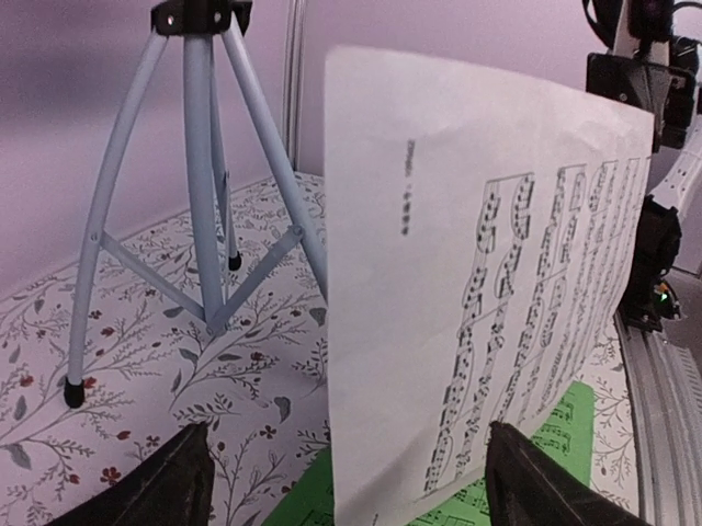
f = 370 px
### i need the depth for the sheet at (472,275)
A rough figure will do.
9cm

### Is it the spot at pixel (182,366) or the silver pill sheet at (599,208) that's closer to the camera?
silver pill sheet not found

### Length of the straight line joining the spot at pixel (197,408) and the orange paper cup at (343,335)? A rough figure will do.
no orange paper cup in this image

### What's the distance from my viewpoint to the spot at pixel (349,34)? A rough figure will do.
73cm

